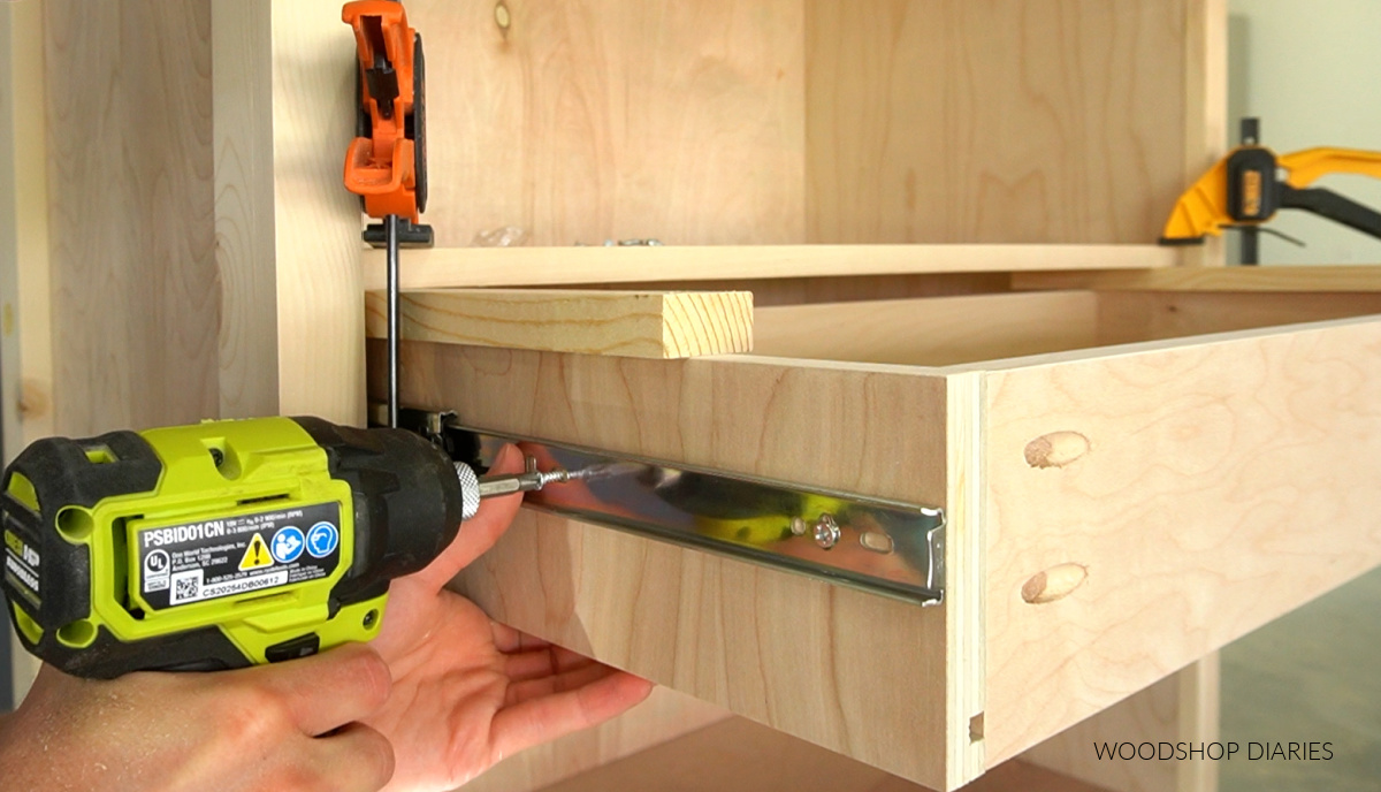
(1) depth of the drill label at (234, 555)
Answer in inches. Tell me briefly.
Solution: About 26.7 inches.
(2) How far does the camera sit from the point at (1028, 469) in inches? Tell me briefly.
Solution: 25.7 inches.
(3) In this picture, how far from the camera is the point at (1267, 374) in inches? Tell me briefly.
Solution: Roughly 30.4 inches.
(4) I want to know how far the point at (184, 52) is from the camera. Answer in inches. Tell me briefly.
Solution: Somewhere near 35.6 inches.
(5) Where along the depth axis is the point at (615, 264), counting from the camera in inches? Tell me briefly.
Solution: About 33.9 inches.
(6) How much distance lies between the drill label at (234, 555) and the point at (1028, 469), point to point in inches? Tell me briefly.
Solution: Around 11.6 inches, point to point.
